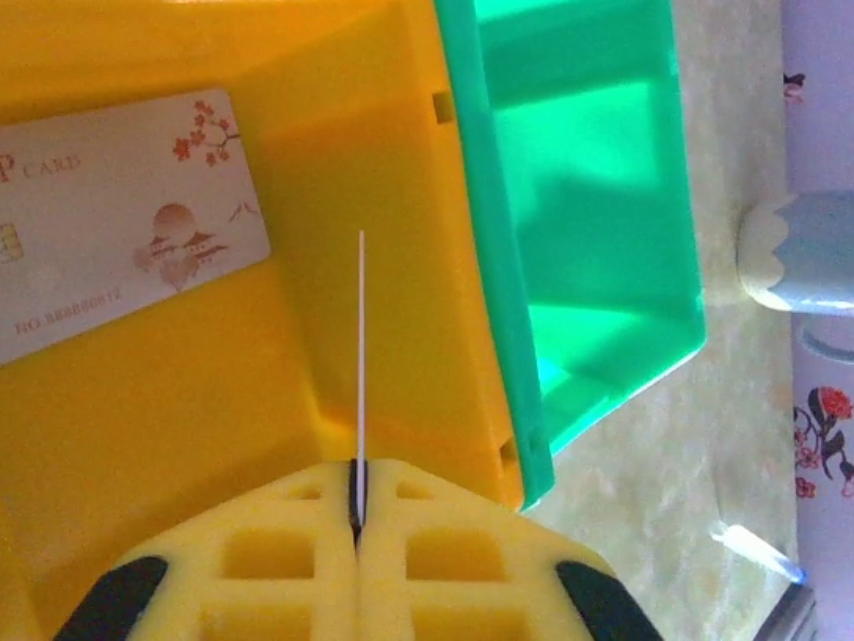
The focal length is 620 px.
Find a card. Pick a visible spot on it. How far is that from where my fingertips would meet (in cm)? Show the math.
Where the fingertips would meet: at (358, 456), depth ≈ 9.5 cm
Card: at (71, 220), depth ≈ 15.9 cm
Ahead = object depth - fingertip depth = 15.9 - 9.5 = 6.4 cm
Right of the fingertips ≈ -7.4 cm
Down from the fingertips ≈ -4.1 cm
Distance = √(ahead² + right² + down²) = √(6.4² + (-7.4)² + (-4.1)²) = 10.6 cm
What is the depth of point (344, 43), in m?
0.147
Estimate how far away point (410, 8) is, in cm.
13.5
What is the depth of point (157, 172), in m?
0.173
